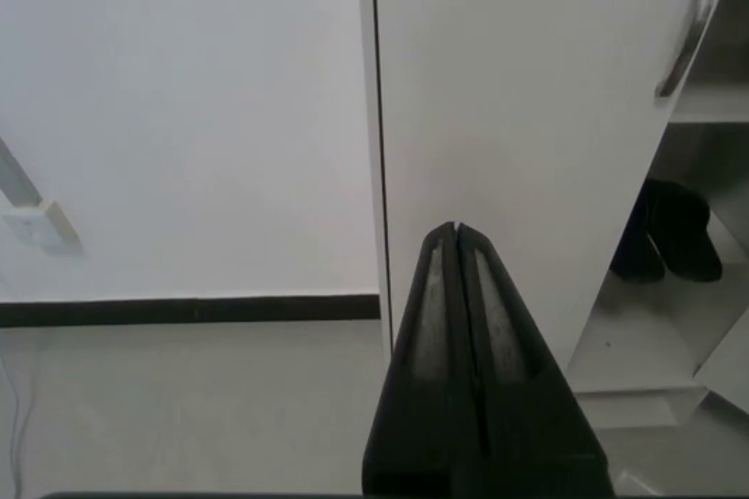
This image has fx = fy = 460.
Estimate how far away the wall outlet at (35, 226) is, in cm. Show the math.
Real size ≈ 8.2 cm
Opposite edges: (13, 231), (68, 221)
Size in the image = √((68 − 13)² + (231 − 221)²) = 56 px
Distance from the camera = focal length × real size ÷ size in the image = 460 × 8.2 ÷ 56 = 67.4 cm
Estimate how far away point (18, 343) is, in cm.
84.9
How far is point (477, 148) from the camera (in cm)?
36.5
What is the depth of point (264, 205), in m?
0.713
